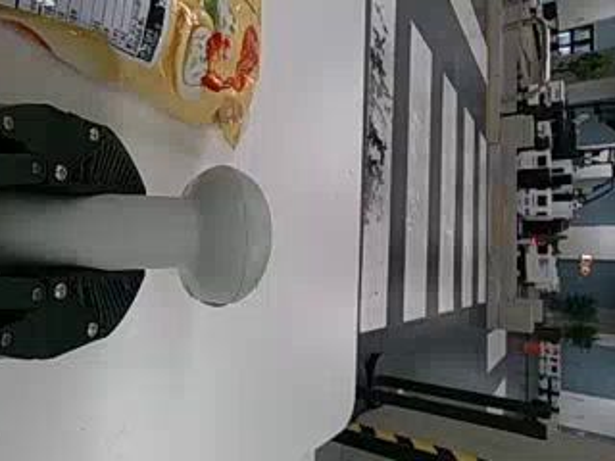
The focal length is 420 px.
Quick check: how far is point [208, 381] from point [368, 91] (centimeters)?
241
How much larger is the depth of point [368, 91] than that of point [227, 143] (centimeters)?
216
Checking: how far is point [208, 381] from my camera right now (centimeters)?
32
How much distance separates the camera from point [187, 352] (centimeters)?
30
